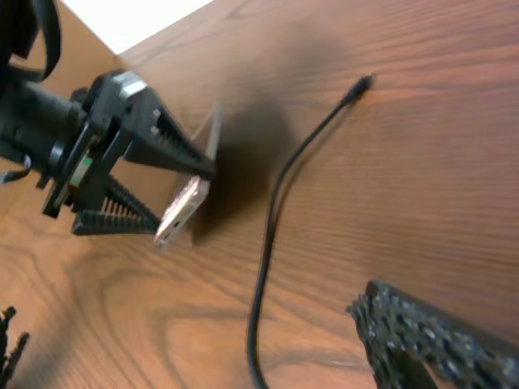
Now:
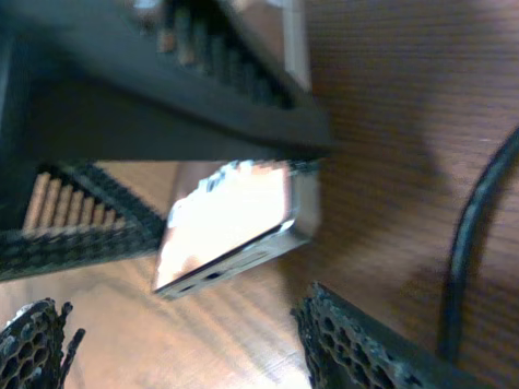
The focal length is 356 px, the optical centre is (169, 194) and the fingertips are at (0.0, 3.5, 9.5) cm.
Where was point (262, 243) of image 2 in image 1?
[190, 200]
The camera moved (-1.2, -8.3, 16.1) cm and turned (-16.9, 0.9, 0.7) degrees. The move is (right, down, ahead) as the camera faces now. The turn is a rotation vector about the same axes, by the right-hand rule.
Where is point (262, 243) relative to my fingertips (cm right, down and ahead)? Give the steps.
In image 1: (190, 200)
Lens distortion: small
Without the rotation = (190, 200) rotated by (16.9, -0.9, -0.7) degrees = (184, 92)
Parallax in y = 92 - 243 = -151 px
Pixels from centre = 92 - 194 = -102 px
Depth = (focal length * move down - pixels from centre * move ahead) / parallax = (356 * (-8.3) - (-102) * 16.1) / (-151) = (-2954.8 - (-1642.2)) / (-151) = -1312.6 / (-151) = 8.7 cm
Right of the camera = (x - centre x) * depth / focal length = (262 - 169) * 8.7 / 356 = 2.3 cm
Down from the camera = (y - centre y) * depth / focal length = (243 - 194) * 8.7 / 356 = 1.2 cm
Offset = (right, down, depth) - fingertips = (2.3, 1.2, 8.7) - (0.0, 3.5, 9.5) = (2.3, -2.3, -0.8) cm
Would the fingertips close on that exact spot? no
